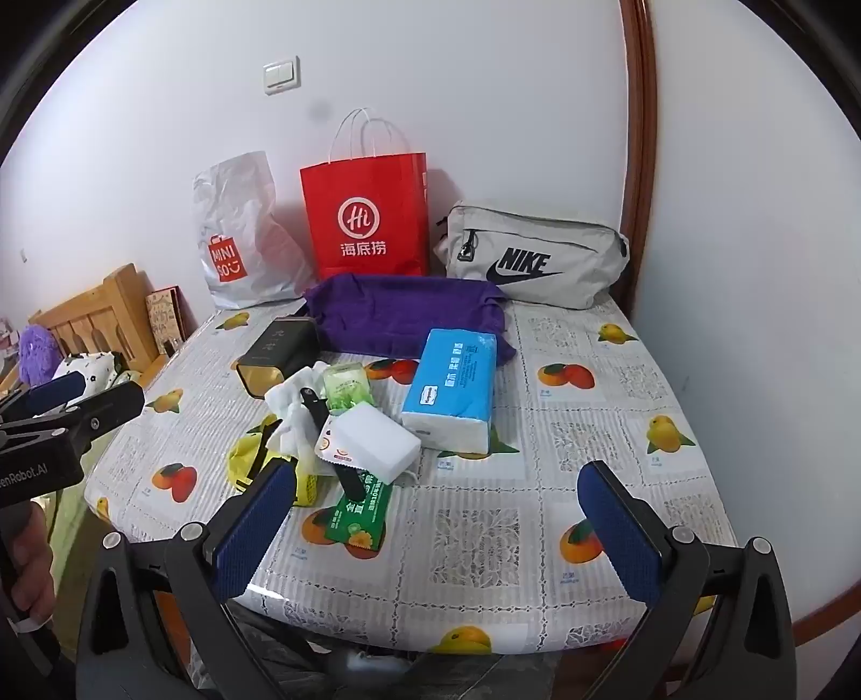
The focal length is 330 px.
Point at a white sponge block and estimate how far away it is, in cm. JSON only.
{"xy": [375, 441], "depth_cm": 30.7}
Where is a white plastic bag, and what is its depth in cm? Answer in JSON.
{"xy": [252, 261], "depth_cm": 55.1}
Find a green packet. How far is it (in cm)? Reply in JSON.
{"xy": [354, 523], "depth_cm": 28.0}
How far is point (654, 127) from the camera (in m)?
0.47
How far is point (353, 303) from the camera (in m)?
0.62
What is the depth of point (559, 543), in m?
0.26
